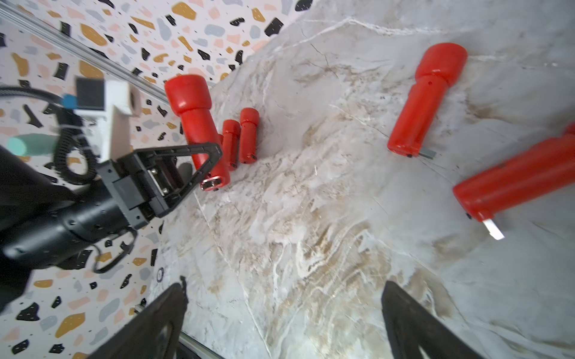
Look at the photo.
> Moving forward 500mm along where it's aimed, does the hand stay short of the loose red flashlight? Format: JSON
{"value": false}
> From the wrist camera, does the shiny metal plug show up left or right of the gripper? Format: JSON
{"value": "left"}
> Determine the left-right offset of the loose red flashlight from the fingertips. Measure in mm. A rough figure will do. Format: JSON Positive means left.
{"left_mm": -165}
> What is the vertical displacement of the loose red flashlight from the gripper axis in the tool frame? Measure in mm. A rough figure will do. Format: JSON Positive means up.
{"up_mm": 59}
> Distance the end effector must still advance to draw even with the shiny metal plug? Measure in mm. A rough figure will do. Format: JSON
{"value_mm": 140}
